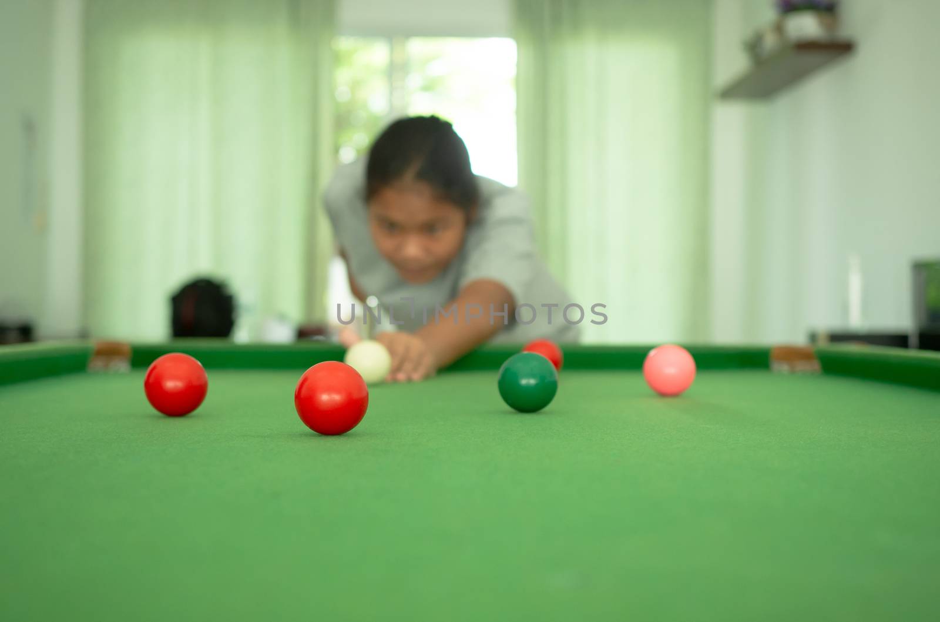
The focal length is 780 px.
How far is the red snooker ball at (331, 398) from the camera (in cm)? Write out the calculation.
Endpoints: (294, 398), (368, 398)
Actual size ≈ 11.0 cm
Size in pixels = 368 - 294 = 74 px
Distance = focal length · actual size / size in pixels = 780 · 11.0 / 74 = 115.9 cm
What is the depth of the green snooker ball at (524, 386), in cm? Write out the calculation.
Endpoints: (497, 382), (558, 382)
Actual size ≈ 11.2 cm
Size in pixels = 558 - 497 = 61 px
Distance = focal length · actual size / size in pixels = 780 · 11.2 / 61 = 143.2 cm
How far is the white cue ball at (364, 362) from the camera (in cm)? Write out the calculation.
Endpoints: (351, 345), (386, 379)
Actual size ≈ 12.4 cm
Size in pixels = √((386 - 351)² + (379 - 345)²) = 49 px
Distance = focal length · actual size / size in pixels = 780 · 12.4 / 49 = 197.4 cm
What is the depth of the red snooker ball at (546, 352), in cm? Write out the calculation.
Endpoints: (525, 344), (562, 364)
Actual size ≈ 11.9 cm
Size in pixels = √((562 - 525)² + (364 - 344)²) = 42 px
Distance = focal length · actual size / size in pixels = 780 · 11.9 / 42 = 221.0 cm
